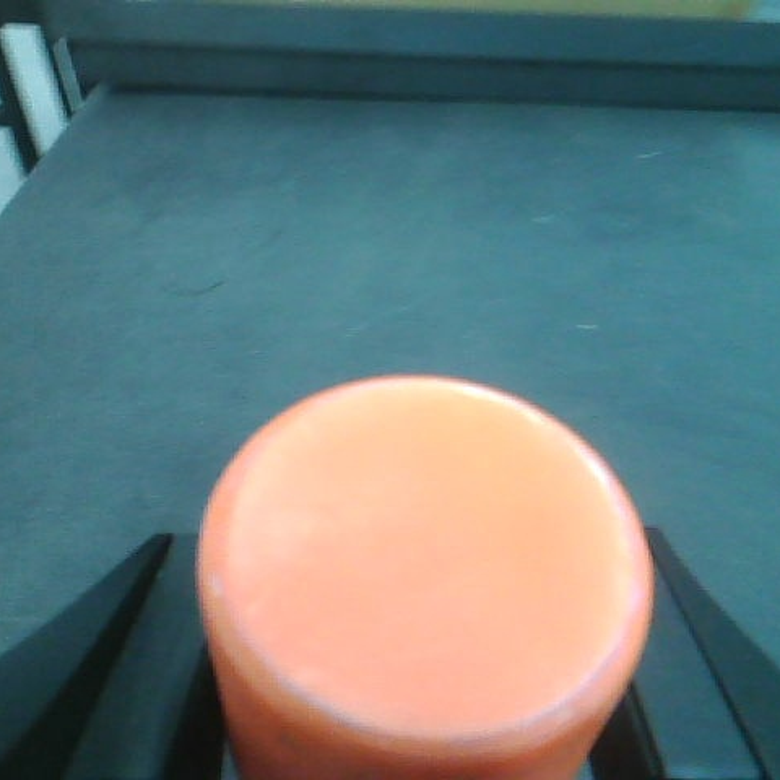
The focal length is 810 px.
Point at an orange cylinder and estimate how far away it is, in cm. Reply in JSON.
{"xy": [426, 554], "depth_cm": 8.2}
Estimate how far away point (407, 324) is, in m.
0.505
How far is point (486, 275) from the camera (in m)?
0.538
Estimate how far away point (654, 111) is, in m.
0.692
